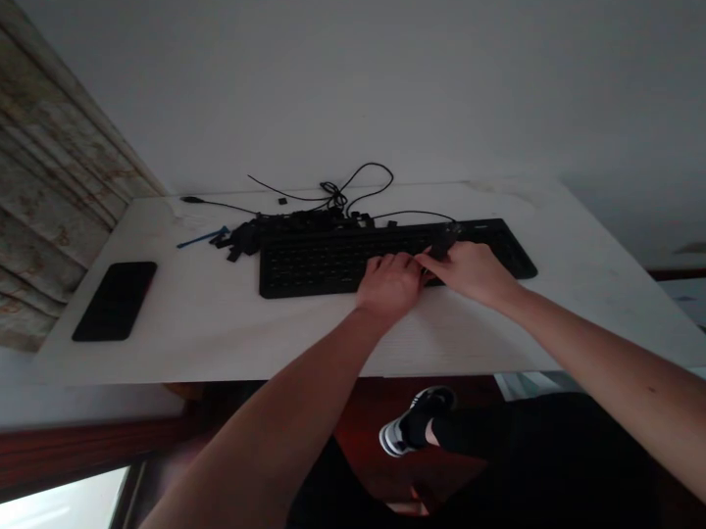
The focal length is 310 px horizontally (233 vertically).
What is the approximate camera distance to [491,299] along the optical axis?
35.4cm

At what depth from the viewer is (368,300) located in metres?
0.416

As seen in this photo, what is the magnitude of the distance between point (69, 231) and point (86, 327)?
0.190 m

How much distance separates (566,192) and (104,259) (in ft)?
2.798

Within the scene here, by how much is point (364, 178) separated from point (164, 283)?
431 millimetres

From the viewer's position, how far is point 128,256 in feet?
1.589

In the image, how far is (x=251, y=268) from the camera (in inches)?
19.34

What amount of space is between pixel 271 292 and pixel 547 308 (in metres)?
0.340

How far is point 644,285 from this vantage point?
50.1 cm

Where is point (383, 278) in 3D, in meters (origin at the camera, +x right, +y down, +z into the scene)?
(0.040, 0.023, 0.431)

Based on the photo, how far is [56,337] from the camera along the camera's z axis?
1.344 feet

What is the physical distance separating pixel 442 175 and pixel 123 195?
0.635 meters

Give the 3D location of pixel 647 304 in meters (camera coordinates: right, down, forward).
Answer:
(0.408, 0.070, 0.487)

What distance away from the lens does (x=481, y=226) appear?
0.534m

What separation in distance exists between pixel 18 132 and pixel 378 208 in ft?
1.735

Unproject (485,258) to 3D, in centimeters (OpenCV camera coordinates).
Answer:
(15.1, -1.1, 37.3)

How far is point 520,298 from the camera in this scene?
34.7 centimetres

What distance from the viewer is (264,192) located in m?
0.589

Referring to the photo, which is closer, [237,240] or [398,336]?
[398,336]
